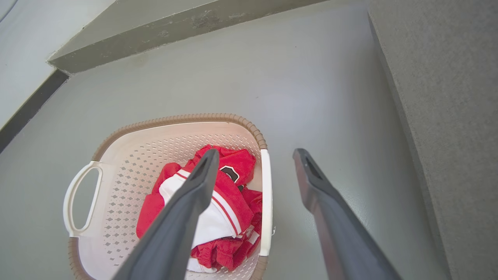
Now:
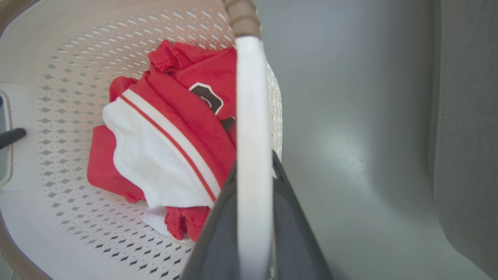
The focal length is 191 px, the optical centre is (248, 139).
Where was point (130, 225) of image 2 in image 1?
out of view
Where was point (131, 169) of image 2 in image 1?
out of view
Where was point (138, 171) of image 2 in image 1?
out of view
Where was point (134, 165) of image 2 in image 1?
out of view
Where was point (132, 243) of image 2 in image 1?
out of view
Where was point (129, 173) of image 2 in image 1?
out of view
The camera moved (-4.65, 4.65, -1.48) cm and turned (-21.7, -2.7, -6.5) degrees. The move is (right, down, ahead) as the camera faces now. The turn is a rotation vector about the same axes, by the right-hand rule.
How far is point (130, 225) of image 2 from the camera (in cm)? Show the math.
Same point in image 1: out of view, so can't triangulate
Depth ≈ 20.1 cm
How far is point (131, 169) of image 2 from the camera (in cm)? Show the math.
Same point in image 1: out of view, so can't triangulate
Depth ≈ 17.0 cm
